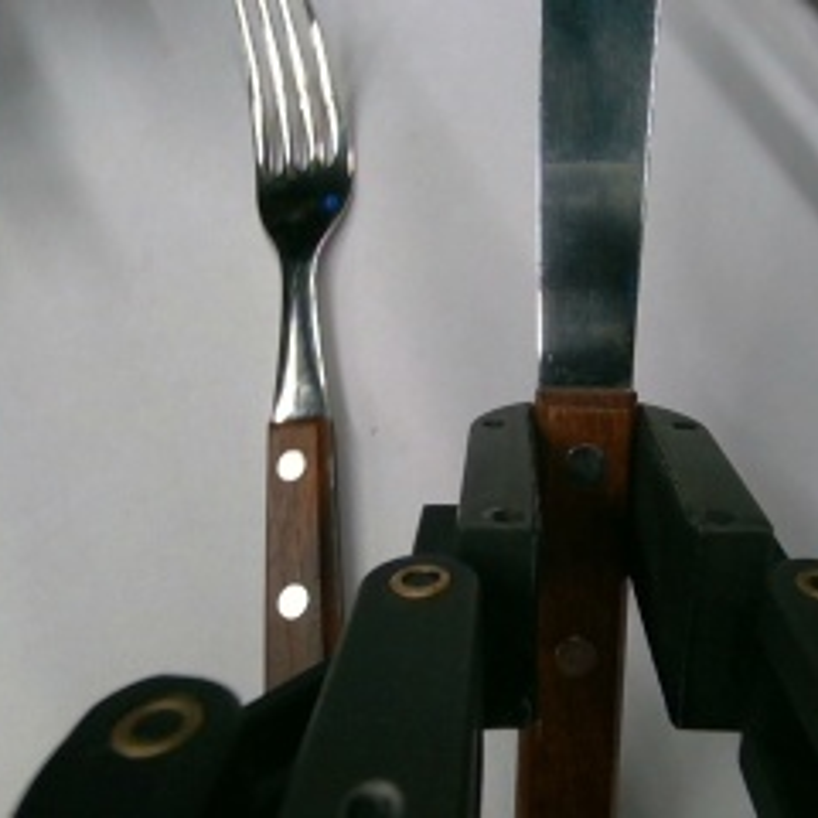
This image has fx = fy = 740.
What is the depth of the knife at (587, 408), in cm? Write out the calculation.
Actual span ≈ 1.2 cm
Opposite edges: (535, 407), (634, 410)
Apparent span = √((634 - 535)² + (410 - 407)²) = 99 px
Distance = focal length · actual span / apparent span = 740 · 1.2 / 99 = 9.0 cm
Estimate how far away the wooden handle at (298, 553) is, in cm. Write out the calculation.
Actual span ≈ 1.3 cm
Opposite edges: (267, 553), (335, 553)
Apparent span = 335 - 267 = 68 px
Distance = focal length · actual span / apparent span = 740 · 1.3 / 68 = 14.1 cm
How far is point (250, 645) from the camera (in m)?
0.15
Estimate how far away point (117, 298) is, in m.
0.18
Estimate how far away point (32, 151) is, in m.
0.20
